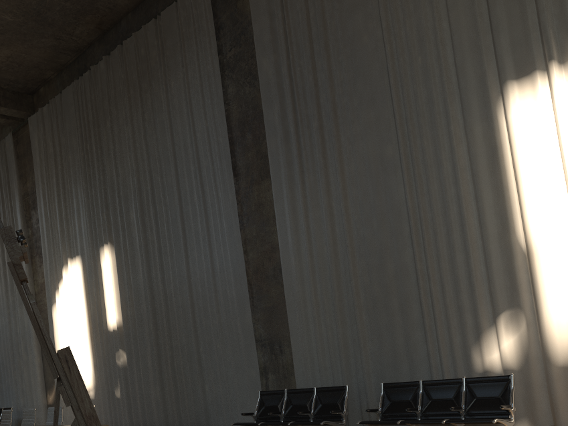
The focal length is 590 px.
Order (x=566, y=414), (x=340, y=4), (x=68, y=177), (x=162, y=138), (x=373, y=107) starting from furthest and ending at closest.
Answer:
(x=68, y=177) → (x=162, y=138) → (x=340, y=4) → (x=373, y=107) → (x=566, y=414)

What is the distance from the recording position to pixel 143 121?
13.2 m

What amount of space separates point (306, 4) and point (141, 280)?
6539 mm

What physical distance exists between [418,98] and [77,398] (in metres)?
8.11

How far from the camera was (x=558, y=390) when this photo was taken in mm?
6888

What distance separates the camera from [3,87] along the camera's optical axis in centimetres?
1655

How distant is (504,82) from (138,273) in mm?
8517

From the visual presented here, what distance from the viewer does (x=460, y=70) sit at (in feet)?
27.1

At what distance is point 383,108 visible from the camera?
9.04 metres

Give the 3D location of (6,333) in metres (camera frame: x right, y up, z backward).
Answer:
(-8.41, -3.62, -17.45)

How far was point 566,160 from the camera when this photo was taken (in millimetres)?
7156

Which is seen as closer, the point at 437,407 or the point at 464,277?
the point at 437,407

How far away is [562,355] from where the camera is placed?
6.96m

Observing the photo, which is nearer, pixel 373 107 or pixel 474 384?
pixel 474 384

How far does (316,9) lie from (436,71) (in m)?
2.54

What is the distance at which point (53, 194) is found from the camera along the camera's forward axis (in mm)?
15798

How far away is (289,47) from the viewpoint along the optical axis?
34.1 ft

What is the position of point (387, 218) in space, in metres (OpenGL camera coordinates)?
(1.54, -0.09, -8.83)

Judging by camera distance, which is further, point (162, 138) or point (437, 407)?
point (162, 138)

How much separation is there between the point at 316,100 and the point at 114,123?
5976 millimetres

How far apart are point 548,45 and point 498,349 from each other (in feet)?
12.4

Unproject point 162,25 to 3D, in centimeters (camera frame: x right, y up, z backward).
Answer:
(-250, 381, -1291)

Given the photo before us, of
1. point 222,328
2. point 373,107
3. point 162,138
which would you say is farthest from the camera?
point 162,138
